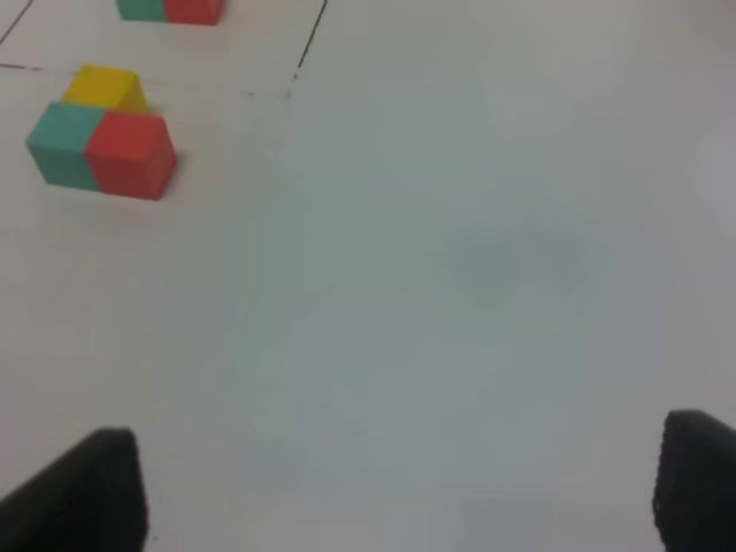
Query: whats the distance to the red cube at (129, 152) from the gripper fingers
[A] 20.0 cm [B] 11.3 cm [C] 63.1 cm [D] 35.5 cm
Result: D
Query: In the image from the wrist camera, what shift lines the gripper up on the yellow block?
[A] left: 18.0 cm, then up: 1.5 cm [B] right: 18.0 cm, then up: 1.5 cm
Result: A
Query: Project the fingertip-to-teal cube at (62, 132) vector onto the approach axis: how long is it?
[A] 21.1 cm [B] 13.2 cm [C] 53.6 cm [D] 33.6 cm
Result: D
Query: Forward distance along the tool axis, fingertips to the yellow block?
[A] 17.5 cm [B] 37.9 cm
Result: B
